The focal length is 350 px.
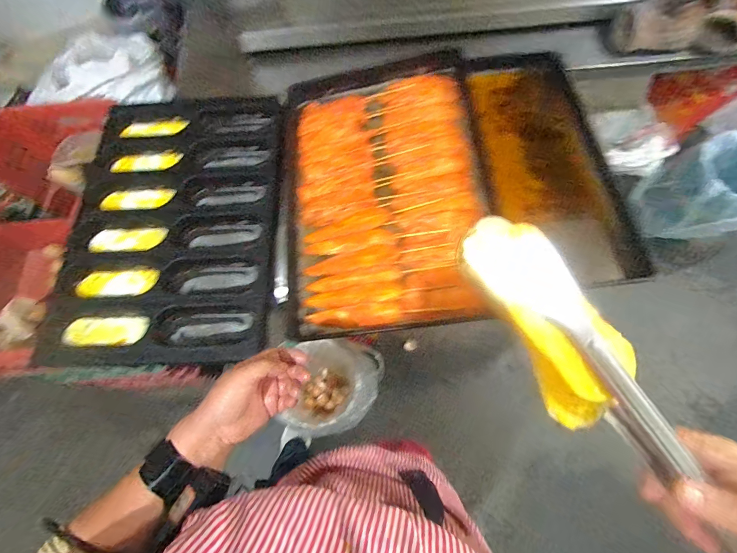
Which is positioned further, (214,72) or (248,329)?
(214,72)

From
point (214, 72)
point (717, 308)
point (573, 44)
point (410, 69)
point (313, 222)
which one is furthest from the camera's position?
point (717, 308)

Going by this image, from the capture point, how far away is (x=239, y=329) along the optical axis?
655 millimetres

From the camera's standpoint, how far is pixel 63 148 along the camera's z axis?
90.6cm

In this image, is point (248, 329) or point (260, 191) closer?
point (248, 329)

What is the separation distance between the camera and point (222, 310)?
67.2cm

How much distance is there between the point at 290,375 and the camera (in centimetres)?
41.7

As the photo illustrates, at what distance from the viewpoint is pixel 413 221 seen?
0.669 metres

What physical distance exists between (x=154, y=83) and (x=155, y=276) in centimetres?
69.9

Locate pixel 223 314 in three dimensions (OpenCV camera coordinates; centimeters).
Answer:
(-28.0, 7.3, 66.9)

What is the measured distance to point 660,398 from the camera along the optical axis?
1485 millimetres

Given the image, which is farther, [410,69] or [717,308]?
[717,308]

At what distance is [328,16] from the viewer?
3.114 ft

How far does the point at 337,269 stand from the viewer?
0.666 metres

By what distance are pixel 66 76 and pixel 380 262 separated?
41.65 inches

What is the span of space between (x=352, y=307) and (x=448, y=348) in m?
0.817

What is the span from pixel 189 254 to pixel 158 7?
97.9 cm

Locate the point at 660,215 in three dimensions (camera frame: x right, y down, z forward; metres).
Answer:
(1.167, -0.244, 1.381)

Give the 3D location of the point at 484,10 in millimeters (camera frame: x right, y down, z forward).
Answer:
(341, -781, 1015)

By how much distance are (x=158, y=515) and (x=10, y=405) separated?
151.0 cm

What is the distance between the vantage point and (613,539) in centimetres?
112.0

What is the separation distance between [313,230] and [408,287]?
0.229 m

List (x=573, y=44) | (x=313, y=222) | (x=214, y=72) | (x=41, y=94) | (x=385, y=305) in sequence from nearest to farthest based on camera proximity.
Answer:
(x=385, y=305), (x=313, y=222), (x=41, y=94), (x=573, y=44), (x=214, y=72)
